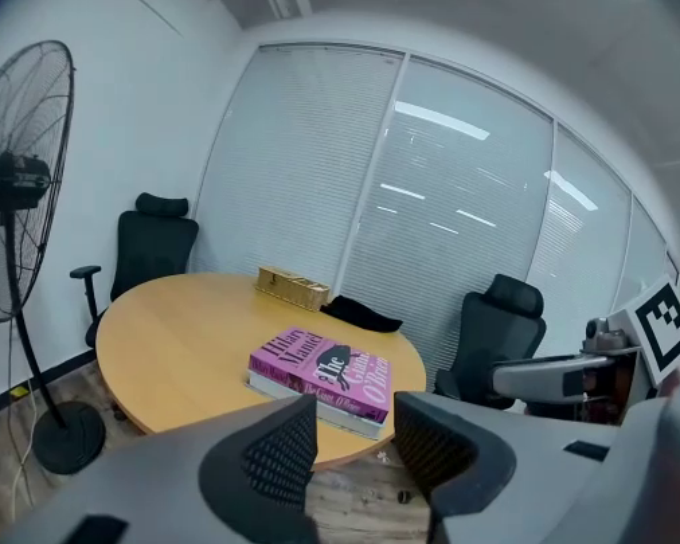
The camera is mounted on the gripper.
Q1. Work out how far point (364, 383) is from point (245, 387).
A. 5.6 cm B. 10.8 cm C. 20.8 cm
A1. C.

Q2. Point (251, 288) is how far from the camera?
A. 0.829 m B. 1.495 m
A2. A.

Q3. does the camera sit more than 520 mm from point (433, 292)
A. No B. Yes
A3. B.

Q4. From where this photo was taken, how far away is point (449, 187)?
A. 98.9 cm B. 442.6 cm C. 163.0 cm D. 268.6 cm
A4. A.

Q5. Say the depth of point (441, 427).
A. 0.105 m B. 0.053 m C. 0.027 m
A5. B.

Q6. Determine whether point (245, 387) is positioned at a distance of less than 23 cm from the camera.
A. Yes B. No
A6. B.

